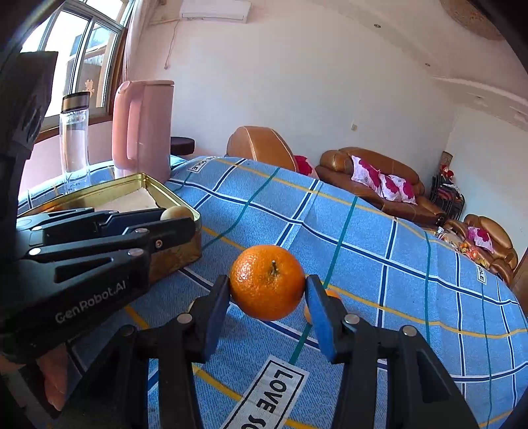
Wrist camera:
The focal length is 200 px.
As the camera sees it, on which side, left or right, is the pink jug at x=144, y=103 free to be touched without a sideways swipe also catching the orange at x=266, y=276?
left
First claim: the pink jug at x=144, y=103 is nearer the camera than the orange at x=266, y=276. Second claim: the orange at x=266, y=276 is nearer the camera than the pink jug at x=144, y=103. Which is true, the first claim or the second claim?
the second claim
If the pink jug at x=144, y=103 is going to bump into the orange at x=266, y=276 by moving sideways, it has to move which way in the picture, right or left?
right
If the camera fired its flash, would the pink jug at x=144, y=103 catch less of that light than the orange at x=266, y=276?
yes
